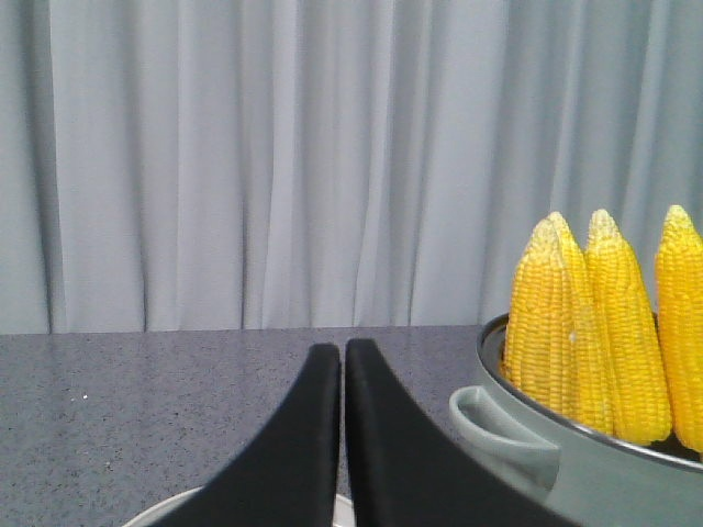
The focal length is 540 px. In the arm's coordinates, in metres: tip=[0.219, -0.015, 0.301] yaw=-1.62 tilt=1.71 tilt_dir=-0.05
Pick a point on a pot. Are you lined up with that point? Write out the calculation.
Pot: at (527, 440)
Spot straight below the gripper: below the image
Error right in the image ≈ 0.115 m
Error up in the image ≈ 0.162 m
Image right, in the arm's axes = (cos(yaw), sin(yaw)) = (cos(-1.62), sin(-1.62)) = (-0.049, -0.999)
Image up, in the arm's axes = (-sin(yaw), cos(yaw)) = (0.999, -0.049)
Move = error right × image right + error up × image up = 0.115 × (-0.049, -0.999) + 0.162 × (0.999, -0.049) = (0.156, -0.123) m
Target = tip + move = (0.219, -0.015) + (0.156, -0.123) = (0.375, -0.138) m
Length of the move = √(0.156² + (-0.123)²) = 0.199 m
Lined up (within 0.02 m)? 0.199 ≥ 0.02, so no
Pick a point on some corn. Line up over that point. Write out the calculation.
Corn: at (587, 324)
Spot straight below the gripper: below the image
Error right in the image ≈ 0.197 m
Error up in the image ≈ 0.271 m
Image right, in the arm's axes = (cos(yaw), sin(yaw)) = (cos(-1.62), sin(-1.62)) = (-0.049, -0.999)
Image up, in the arm's axes = (-sin(yaw), cos(yaw)) = (0.999, -0.049)
Move = error right × image right + error up × image up = 0.197 × (-0.049, -0.999) + 0.271 × (0.999, -0.049) = (0.261, -0.210) m
Target = tip + move = (0.219, -0.015) + (0.261, -0.210) = (0.480, -0.225) m
Length of the move = √(0.261² + (-0.210)²) = 0.335 m
Lined up before moving (within 0.02 m)? 0.335 ≥ 0.02, so no
